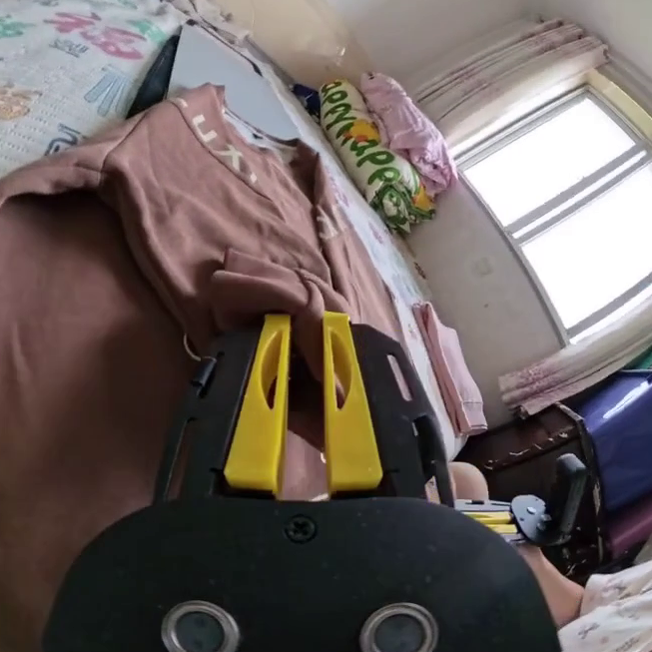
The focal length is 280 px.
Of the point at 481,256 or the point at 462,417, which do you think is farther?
the point at 481,256

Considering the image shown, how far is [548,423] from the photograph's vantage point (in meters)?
0.953

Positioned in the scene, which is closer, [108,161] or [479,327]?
[108,161]

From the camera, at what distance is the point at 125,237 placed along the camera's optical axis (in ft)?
0.555

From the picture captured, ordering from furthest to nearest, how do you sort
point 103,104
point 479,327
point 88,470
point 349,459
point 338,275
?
point 479,327, point 338,275, point 103,104, point 88,470, point 349,459

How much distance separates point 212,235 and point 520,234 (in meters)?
2.090

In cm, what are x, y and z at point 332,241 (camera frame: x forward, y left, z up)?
(48.8, -1.4, 15.1)

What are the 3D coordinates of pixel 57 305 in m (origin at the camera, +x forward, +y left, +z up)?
(0.118, 0.158, 0.010)

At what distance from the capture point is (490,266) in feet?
5.078

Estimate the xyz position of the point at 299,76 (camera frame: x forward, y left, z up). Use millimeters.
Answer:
(1590, 172, 1867)

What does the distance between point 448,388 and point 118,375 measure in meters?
0.831

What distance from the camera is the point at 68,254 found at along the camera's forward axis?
131 mm

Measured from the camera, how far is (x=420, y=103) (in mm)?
1776

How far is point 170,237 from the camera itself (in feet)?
0.636

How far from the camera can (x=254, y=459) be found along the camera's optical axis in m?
0.066

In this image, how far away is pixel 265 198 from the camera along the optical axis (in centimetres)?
36.0

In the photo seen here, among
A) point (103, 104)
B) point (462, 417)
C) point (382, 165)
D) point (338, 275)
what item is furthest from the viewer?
point (382, 165)

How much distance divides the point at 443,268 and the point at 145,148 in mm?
1812

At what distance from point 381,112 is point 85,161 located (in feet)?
5.812

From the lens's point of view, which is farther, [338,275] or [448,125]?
[448,125]

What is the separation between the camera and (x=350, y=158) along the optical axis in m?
1.385

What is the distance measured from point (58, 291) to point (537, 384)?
5.389ft

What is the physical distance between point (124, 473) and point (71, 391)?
0.175ft
